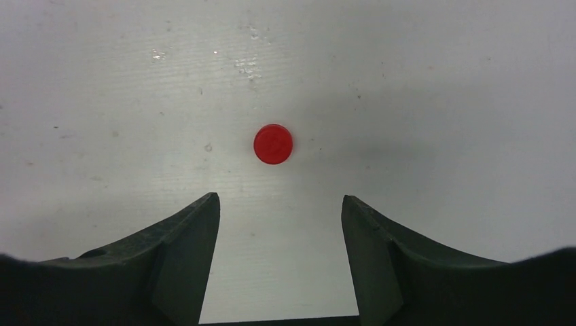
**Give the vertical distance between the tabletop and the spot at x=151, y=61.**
Approximately 0.000 m.

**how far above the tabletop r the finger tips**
Approximately 0.102 m.

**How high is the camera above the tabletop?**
Approximately 0.243 m.

